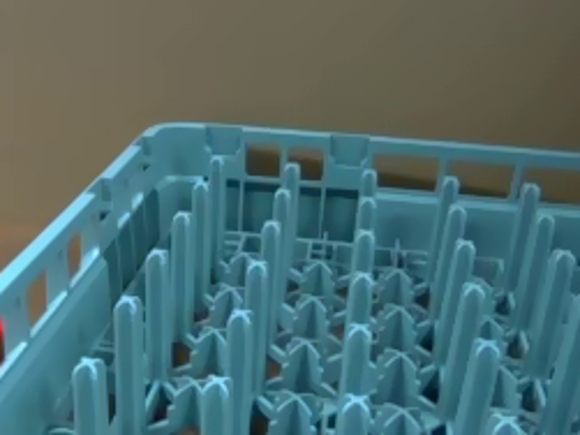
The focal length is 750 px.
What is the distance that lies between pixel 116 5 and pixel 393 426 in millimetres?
377

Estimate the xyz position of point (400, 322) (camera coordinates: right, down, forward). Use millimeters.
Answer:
(67, 65, 471)

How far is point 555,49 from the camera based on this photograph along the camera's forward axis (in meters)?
0.581

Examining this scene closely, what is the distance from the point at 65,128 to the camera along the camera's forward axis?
605 mm

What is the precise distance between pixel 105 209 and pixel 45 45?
7.53 inches

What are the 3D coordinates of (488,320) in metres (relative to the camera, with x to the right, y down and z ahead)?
(0.123, 0.065, 0.482)

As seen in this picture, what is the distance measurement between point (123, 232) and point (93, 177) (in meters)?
0.147

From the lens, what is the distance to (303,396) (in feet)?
1.288

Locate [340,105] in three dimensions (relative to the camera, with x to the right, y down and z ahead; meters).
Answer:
(0.038, -0.087, 0.597)

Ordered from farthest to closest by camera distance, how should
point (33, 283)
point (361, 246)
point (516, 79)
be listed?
point (516, 79), point (361, 246), point (33, 283)

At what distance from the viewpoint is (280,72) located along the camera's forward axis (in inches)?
23.14

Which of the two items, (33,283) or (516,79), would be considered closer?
(33,283)

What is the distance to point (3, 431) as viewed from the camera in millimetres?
323

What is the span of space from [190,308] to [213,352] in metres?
0.041

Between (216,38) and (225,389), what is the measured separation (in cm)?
35.9

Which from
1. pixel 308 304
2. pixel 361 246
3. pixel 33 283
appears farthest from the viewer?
pixel 361 246

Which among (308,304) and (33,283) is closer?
(33,283)

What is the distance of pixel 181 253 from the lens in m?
0.436

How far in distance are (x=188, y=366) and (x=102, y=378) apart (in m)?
0.136

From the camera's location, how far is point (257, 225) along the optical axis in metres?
0.593

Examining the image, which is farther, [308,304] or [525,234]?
[525,234]

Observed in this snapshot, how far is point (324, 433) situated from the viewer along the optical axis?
0.382 metres

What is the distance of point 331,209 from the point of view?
1.905ft
